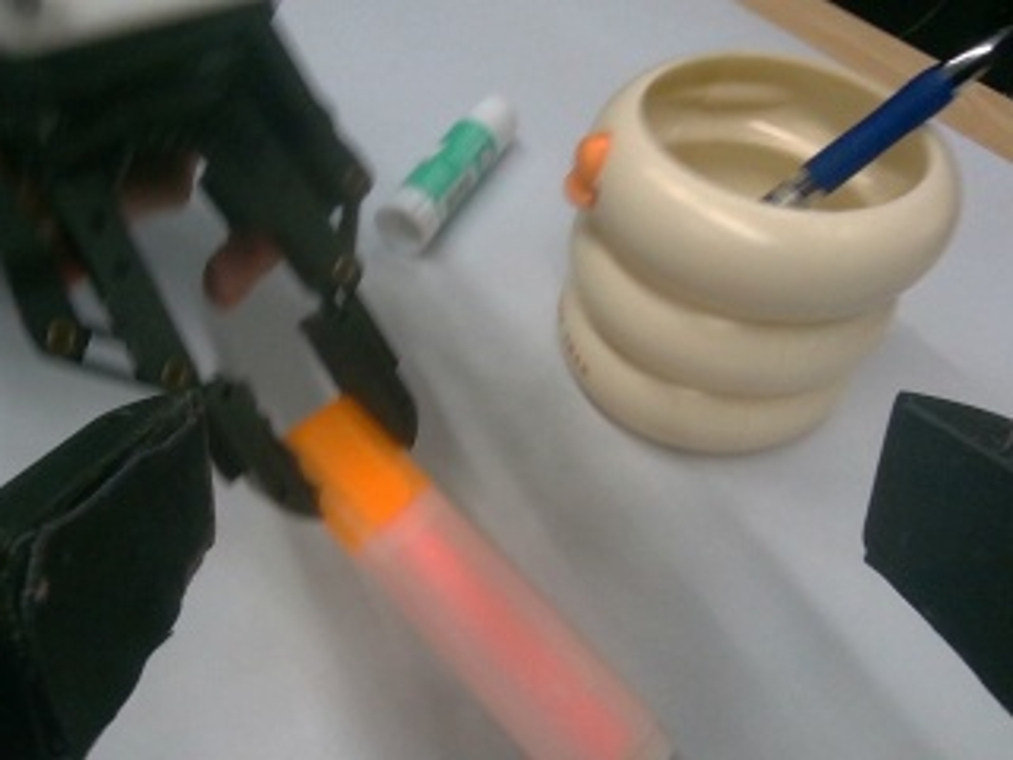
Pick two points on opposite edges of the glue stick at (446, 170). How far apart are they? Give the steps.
Actual span ≈ 2.2 cm
Edges: (432, 158), (470, 192)
Span in the image = sqrt((470 - 432)^2 + (192 - 158)^2) = 51 px
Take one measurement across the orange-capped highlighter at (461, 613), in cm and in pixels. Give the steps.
Actual span ≈ 2.5 cm
Edges: (431, 642), (511, 566)
Span in the image = sqrt((511 - 431)^2 + (642 - 566)^2) = 110 px
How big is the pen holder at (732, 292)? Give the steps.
Actual span ≈ 12.8 cm
Edges: (608, 415), (847, 72)
Span in the image = sqrt((847 - 608)^2 + (415 - 72)^2) = 418 px
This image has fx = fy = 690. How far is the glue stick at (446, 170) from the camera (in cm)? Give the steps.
Depth = focal length * actual span / span in the image = 690 * 2.2 / 51 = 29.8 cm
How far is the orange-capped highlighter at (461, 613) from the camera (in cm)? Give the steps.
Depth = focal length * actual span / span in the image = 690 * 2.5 / 110 = 15.7 cm
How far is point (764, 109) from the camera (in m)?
0.23
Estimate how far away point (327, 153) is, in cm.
16.3
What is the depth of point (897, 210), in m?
0.17
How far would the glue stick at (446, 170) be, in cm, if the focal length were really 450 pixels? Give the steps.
Depth = focal length * actual span / span in the image = 450 * 2.2 / 51 = 19.4 cm
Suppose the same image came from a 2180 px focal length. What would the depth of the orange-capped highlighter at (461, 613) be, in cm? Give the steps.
Depth = focal length * actual span / span in the image = 2180 * 2.5 / 110 = 49.5 cm
